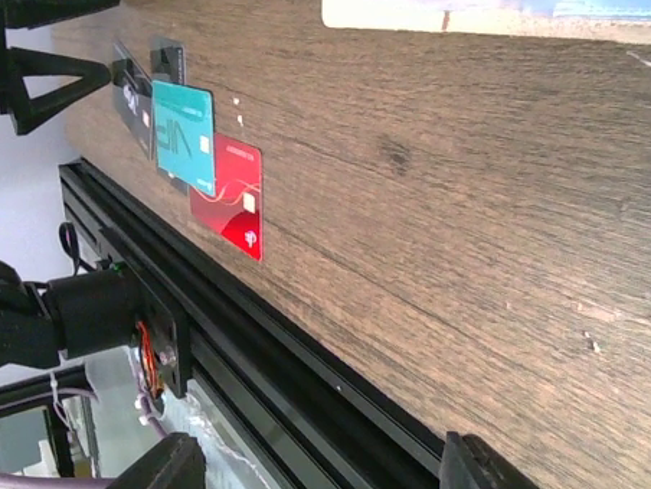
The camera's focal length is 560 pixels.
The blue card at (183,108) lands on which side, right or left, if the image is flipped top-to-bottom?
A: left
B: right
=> A
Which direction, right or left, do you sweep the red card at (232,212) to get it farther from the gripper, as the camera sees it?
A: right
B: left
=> B
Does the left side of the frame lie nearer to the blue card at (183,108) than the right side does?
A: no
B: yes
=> B
